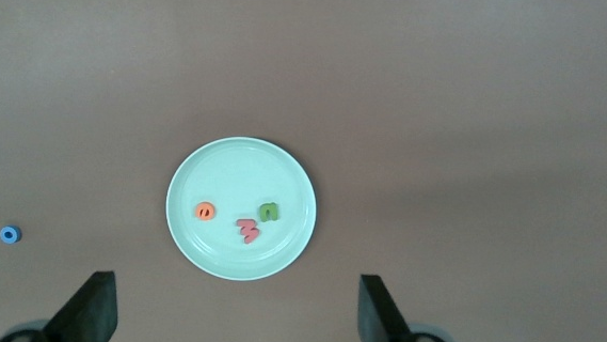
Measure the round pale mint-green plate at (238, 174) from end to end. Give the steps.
True span: about 19.8 cm
Opposite edges: (166, 208), (315, 208)
Span in pixels = 315 - 166 = 149 px
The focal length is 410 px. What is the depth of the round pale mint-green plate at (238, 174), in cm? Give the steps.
Depth = focal length * true span / span in pixels = 410 * 19.8 / 149 = 54.5 cm
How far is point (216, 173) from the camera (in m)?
0.558
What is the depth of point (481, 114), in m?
0.539
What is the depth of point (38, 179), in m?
0.574
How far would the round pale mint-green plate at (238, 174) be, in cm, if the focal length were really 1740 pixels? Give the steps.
Depth = focal length * true span / span in pixels = 1740 * 19.8 / 149 = 231.2 cm
